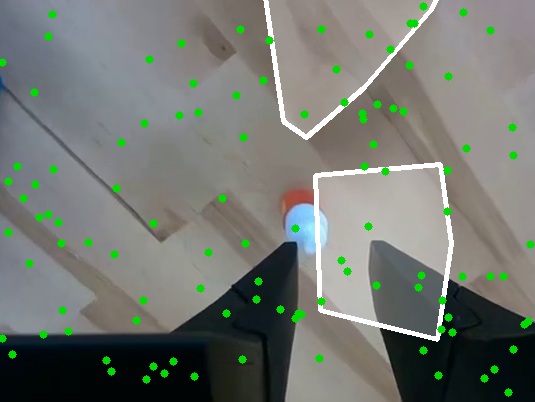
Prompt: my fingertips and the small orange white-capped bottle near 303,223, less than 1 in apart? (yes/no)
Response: no

